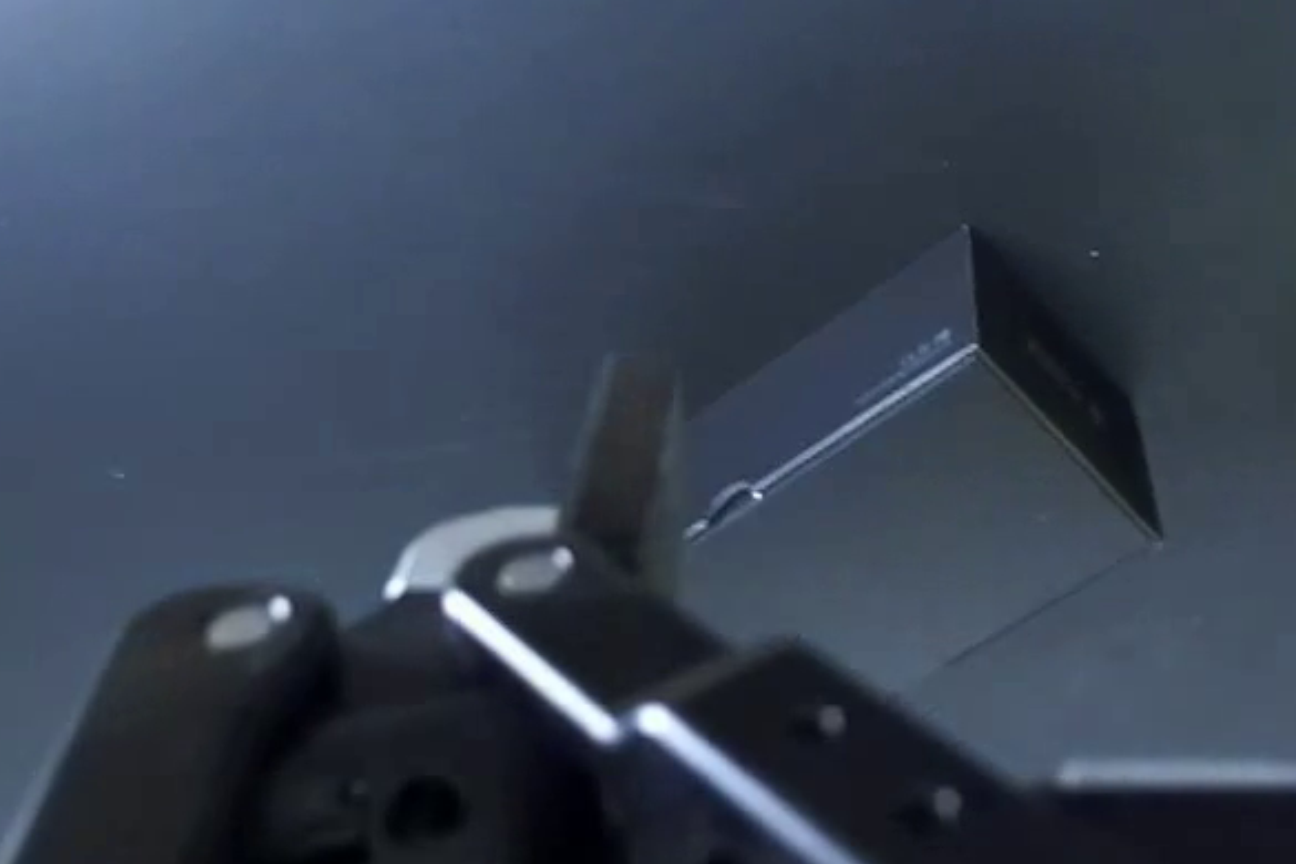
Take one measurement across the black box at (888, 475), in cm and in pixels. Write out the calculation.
Physical span ≈ 11.9 cm
Edges: (798, 346), (999, 632)
Span in the image = √((999 − 798)² + (632 − 346)²) = 350 px
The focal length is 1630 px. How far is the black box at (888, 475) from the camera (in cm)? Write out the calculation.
Depth = focal length × physical span ÷ span in the image = 1630 × 11.9 ÷ 350 = 55.4 cm
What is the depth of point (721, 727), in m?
0.09
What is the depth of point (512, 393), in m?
0.60
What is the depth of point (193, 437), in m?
0.62
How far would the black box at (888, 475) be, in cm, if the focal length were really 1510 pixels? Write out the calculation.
Depth = focal length × physical span ÷ span in the image = 1510 × 11.9 ÷ 350 = 51.3 cm
